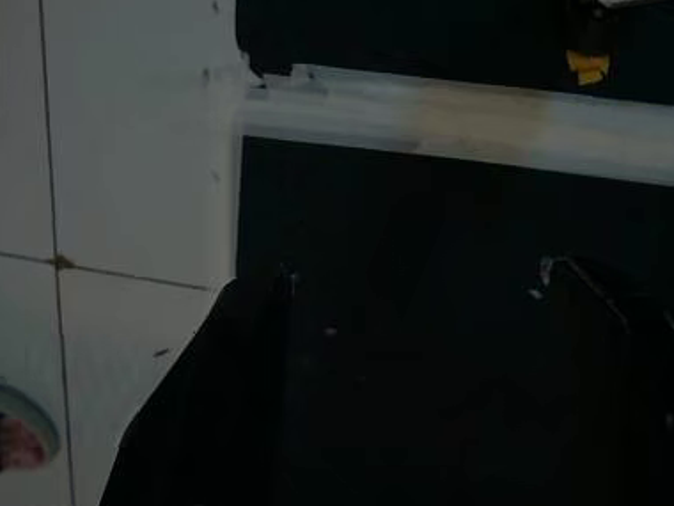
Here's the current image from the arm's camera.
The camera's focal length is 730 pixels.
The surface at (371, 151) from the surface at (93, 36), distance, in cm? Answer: 27.7
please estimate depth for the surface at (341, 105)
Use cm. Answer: 63.9
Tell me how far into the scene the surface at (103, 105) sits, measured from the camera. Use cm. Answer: 68.6
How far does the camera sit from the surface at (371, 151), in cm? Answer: 65.5
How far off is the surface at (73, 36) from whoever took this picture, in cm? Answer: 66.1
